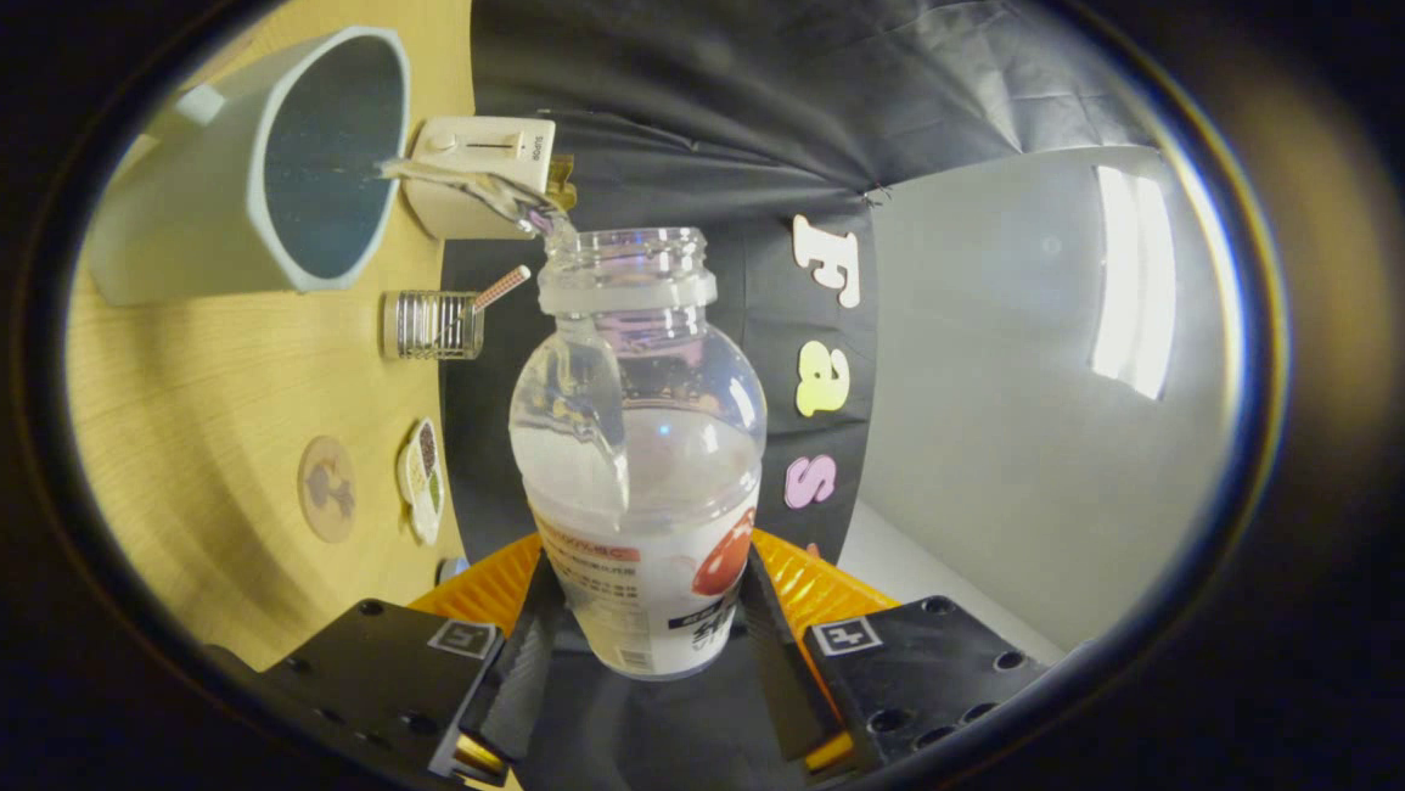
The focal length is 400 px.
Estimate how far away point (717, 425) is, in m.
0.085
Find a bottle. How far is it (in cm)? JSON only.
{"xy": [636, 404], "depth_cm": 8.1}
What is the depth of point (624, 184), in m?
0.844
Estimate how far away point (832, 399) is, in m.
1.210
